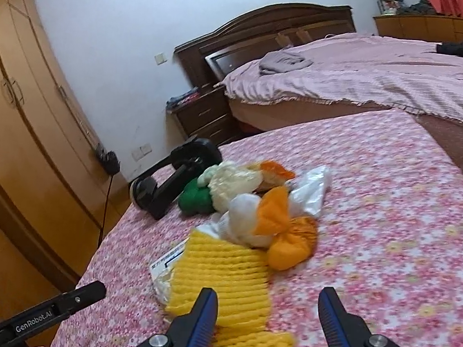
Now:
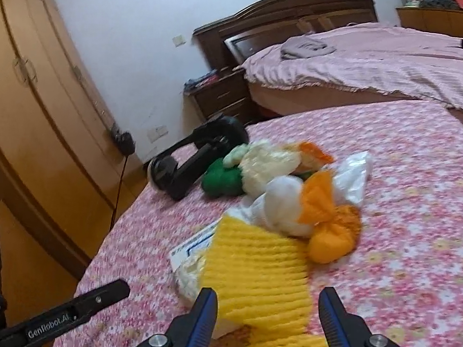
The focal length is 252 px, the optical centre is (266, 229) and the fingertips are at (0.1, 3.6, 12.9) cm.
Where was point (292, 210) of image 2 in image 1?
[250, 223]
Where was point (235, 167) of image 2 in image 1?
[206, 186]
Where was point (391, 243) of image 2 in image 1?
[346, 248]
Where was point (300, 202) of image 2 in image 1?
[256, 216]
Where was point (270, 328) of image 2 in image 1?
[231, 327]
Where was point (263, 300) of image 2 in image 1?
[225, 302]
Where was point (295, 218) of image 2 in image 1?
[252, 230]
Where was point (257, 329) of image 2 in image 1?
[223, 328]
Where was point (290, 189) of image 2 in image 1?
[250, 205]
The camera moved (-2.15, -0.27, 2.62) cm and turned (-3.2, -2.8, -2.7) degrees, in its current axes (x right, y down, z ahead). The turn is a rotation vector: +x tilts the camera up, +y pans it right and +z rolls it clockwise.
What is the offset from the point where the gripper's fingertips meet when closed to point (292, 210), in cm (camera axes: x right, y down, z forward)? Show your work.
Match in image 1: (250, 223)
Lens distortion: small
Corrected for the turn = (250, 223) rotated by (3.2, 2.8, 2.7) degrees = (263, 208)
Shift in x = 263 − 292 = -29 px
Pixels from centre = 263 − 266 = -3 px
Depth = (focal length × move right − pixels from centre × move ahead) / shift = (252 × (-2.15) − (-3) × 2.62) / (-29) = (-541.8 − (-7.86)) / (-29) = -533.94 / (-29) = 18.4 cm
Right of the camera = (x − centre x) × depth / focal length = (292 − 266) × 18.4 / 252 = 1.9 cm
Down from the camera = (y − centre y) × depth / focal length = (210 − 229) × 18.4 / 252 = -1.4 cm
From the fingertips = (right, down, depth) − fingertips = (1.9, -1.4, 18.4) − (0.1, 3.6, 12.9) = (1.8, -5.0, 5.5) cm
Between the fingers? no
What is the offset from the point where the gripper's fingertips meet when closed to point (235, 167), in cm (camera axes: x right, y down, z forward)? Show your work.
Match in image 1: (206, 186)
Lens distortion: too large to triangulate
Depth ≈ 31.2 cm
Right of the camera ≈ -3.9 cm
Down from the camera ≈ -7.9 cm
From the fingertips = (right, down, depth) − fingertips = (-3.9, -7.9, 31.2) − (0.1, 3.6, 12.9) = (-4.0, -11.5, 18.3) cm
Between the fingers? no
